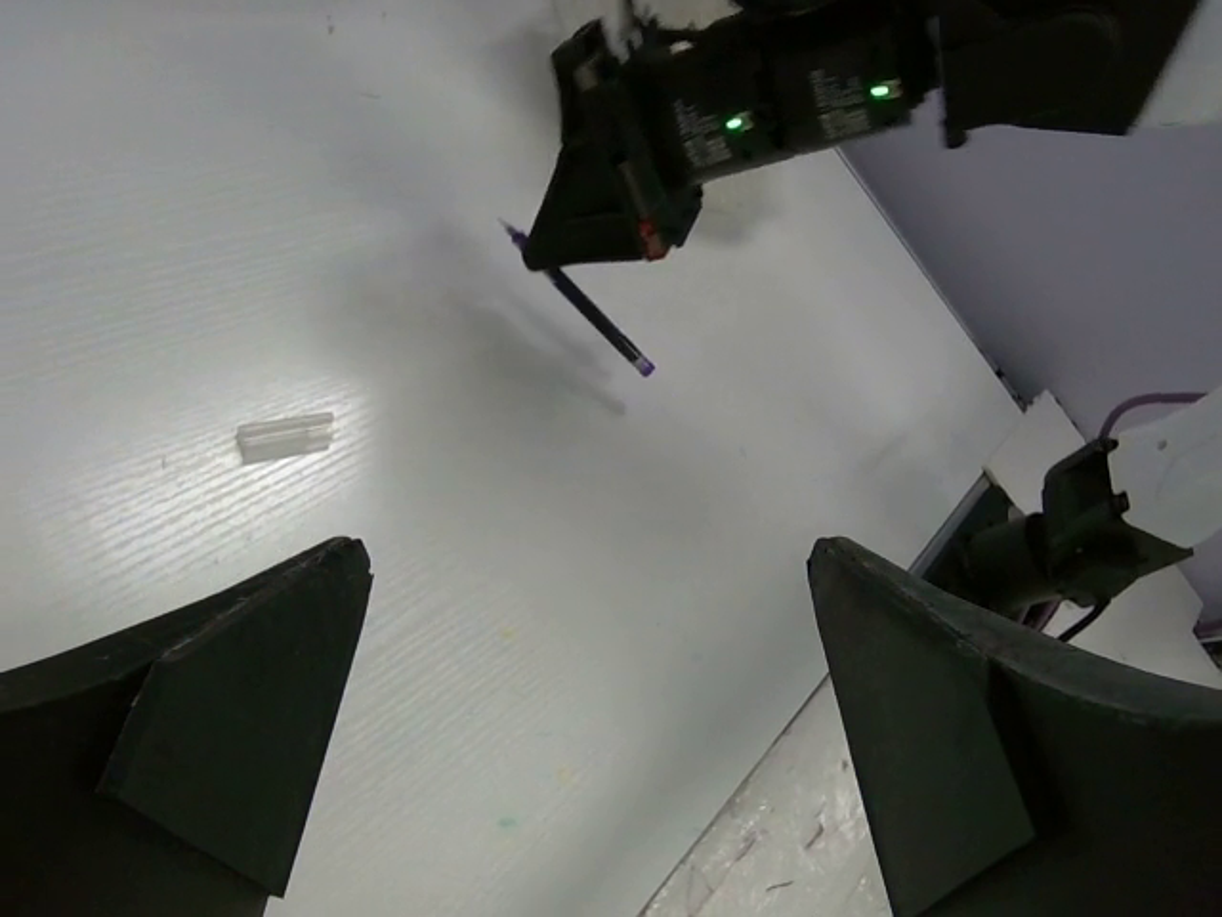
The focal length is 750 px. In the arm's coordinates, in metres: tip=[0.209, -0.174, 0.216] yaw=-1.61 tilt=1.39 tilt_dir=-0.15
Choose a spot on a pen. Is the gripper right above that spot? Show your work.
Pen: pixel (569, 291)
Where the gripper would land: (351, 710)
Error right in the picture ≈ 0.083 m
Error up in the picture ≈ 0.238 m
Picture right, in the arm's axes = (cos(yaw), sin(yaw)) = (cos(-1.61), sin(-1.61)) = (-0.039, -0.999)
Picture up, in the arm's axes = (-sin(yaw), cos(yaw)) = (0.999, -0.039)
Move = error right · picture right + error up · picture up = 0.083 · (-0.039, -0.999) + 0.238 · (0.999, -0.039) = (0.235, -0.092) m
New position = tip + move = (0.209, -0.174) + (0.235, -0.092) = (0.444, -0.266) m
Length of the move = √(0.235² + (-0.092)²) = 0.252 m
Lined up (within 0.02 m)? 0.252 ≥ 0.02, so no
